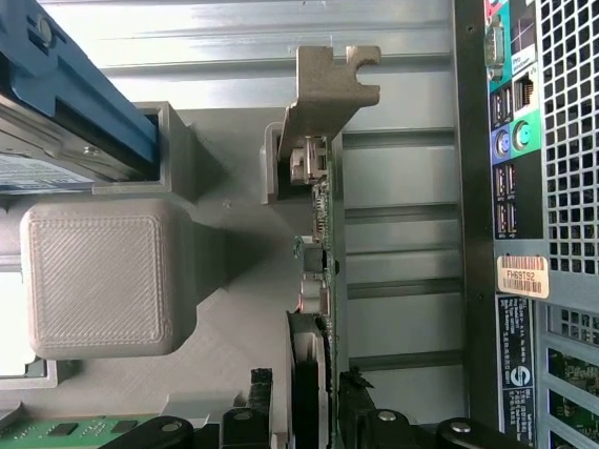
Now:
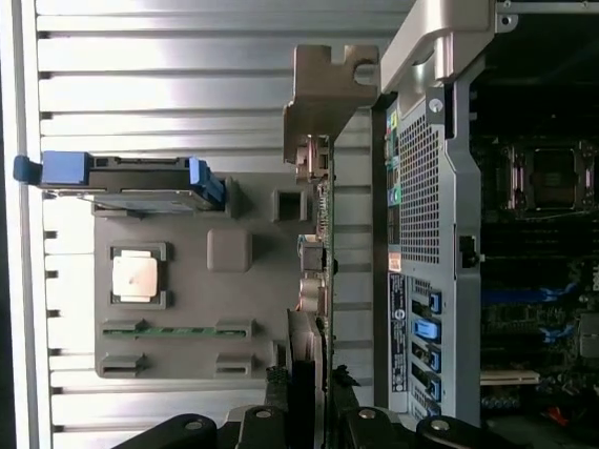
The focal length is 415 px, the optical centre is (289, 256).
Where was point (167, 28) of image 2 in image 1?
out of view
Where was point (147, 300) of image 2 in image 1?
[19, 371]
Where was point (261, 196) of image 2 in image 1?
[242, 154]
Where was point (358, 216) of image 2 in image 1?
[428, 187]
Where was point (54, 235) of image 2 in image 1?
out of view
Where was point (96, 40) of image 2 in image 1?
out of view
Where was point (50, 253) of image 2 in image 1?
out of view
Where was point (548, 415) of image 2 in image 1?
out of view
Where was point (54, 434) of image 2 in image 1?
out of view
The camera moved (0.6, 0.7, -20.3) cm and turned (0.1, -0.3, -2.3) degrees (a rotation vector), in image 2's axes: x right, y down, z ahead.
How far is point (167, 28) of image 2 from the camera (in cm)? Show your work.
Same point in image 1: out of view, so can't triangulate
Estimated depth ≈ 41.4 cm
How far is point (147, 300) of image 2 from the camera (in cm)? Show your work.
Same point in image 1: (19, 371)
Lens distortion: small
Without the rotation = (19, 371) rotated by (-0.1, 0.3, 2.3) degrees = (18, 361)
Shift in x = 18 - 147 = -129 px
Pixels from centre = 18 - 289 = -271 px
Depth = (focal length × move right - pixels from centre × move ahead) / shift = (415 × 0.6 - (-271) × (-20.3)) / (-129) = (249 - 5501.3) / (-129) = -5252.3 / (-129) = 40.7 cm
